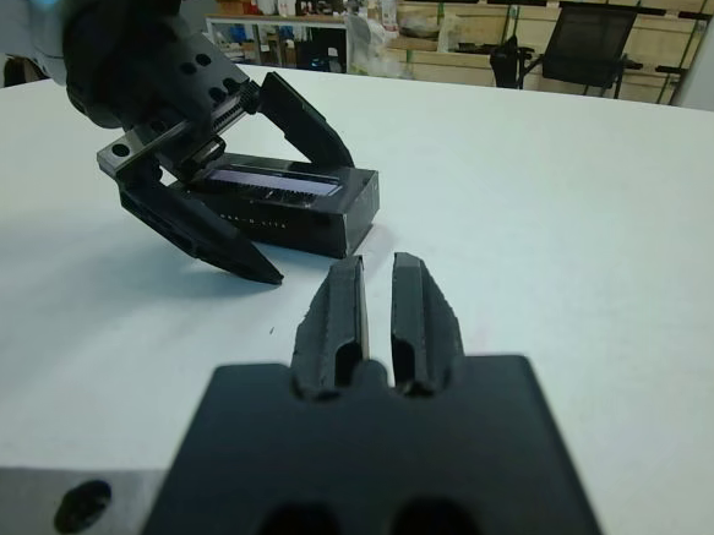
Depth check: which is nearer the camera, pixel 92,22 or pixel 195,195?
pixel 92,22
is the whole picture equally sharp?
no, the dark gripper base right up close to the camera is blurry, while the gripper tips look clearer.
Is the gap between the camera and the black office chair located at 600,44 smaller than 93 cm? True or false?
false
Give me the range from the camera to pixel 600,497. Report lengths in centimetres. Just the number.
10.5
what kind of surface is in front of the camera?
a plain white tabletop
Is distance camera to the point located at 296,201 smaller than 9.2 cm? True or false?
false
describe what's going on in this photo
a black robot gripper on the left has its jaws open around a dark box. another gripper, closer to the camera, points forward with its two fingers nearly closed. there's a cluttered room with a chair in the background.
